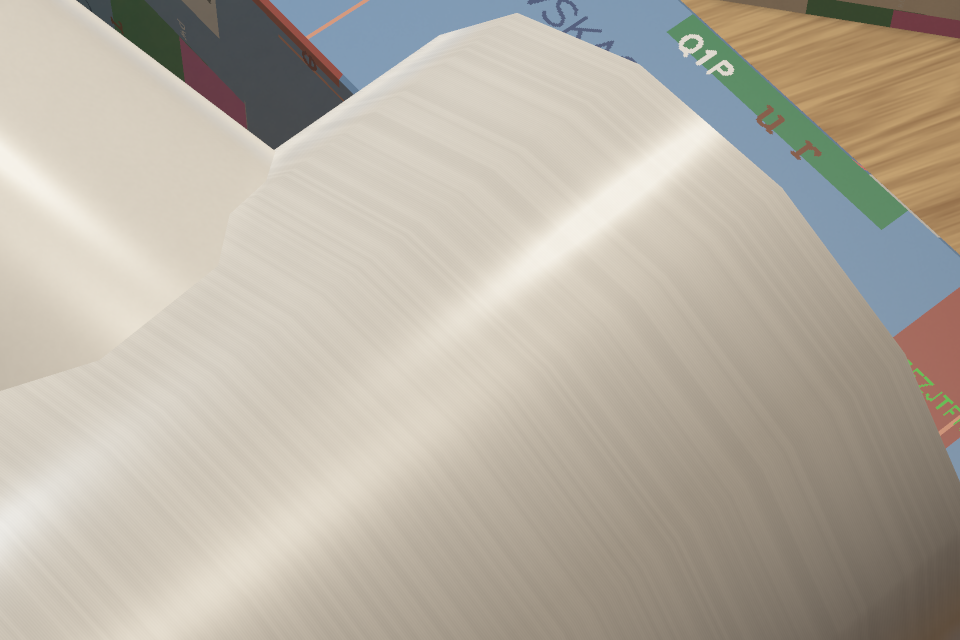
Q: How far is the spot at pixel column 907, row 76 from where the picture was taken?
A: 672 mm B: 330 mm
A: A
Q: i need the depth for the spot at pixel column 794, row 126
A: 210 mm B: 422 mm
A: B
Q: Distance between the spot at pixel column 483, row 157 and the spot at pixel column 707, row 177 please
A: 23 mm
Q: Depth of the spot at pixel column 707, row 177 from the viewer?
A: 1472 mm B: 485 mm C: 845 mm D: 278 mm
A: D
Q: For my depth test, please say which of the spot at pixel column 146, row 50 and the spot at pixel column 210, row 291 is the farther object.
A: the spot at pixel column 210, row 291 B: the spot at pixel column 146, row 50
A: B
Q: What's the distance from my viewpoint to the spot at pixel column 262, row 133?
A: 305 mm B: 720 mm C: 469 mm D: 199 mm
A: C
